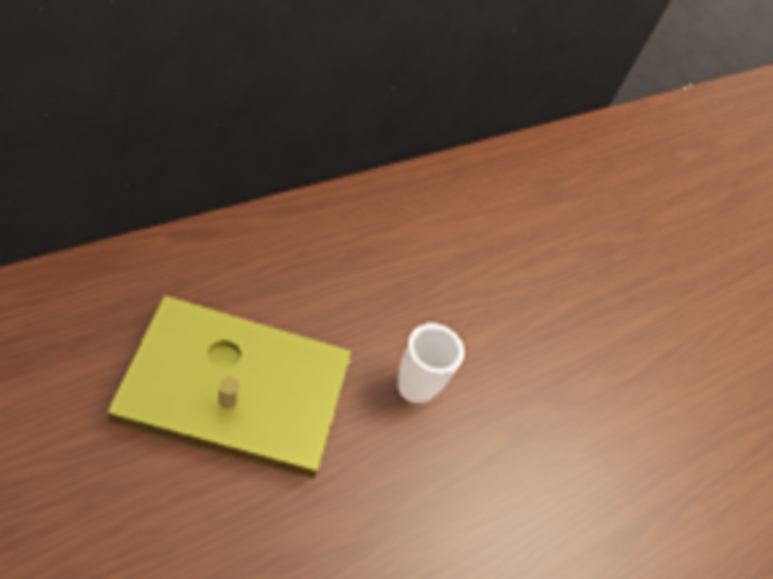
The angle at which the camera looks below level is 52°.
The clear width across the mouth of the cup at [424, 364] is 0.045m.
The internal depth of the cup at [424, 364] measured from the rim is 0.068m.
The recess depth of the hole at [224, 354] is 0.011m.
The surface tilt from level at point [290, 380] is 0°.
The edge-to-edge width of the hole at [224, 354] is 0.030m.
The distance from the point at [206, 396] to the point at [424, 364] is 0.208m.
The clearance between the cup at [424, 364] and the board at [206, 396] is 0.049m.
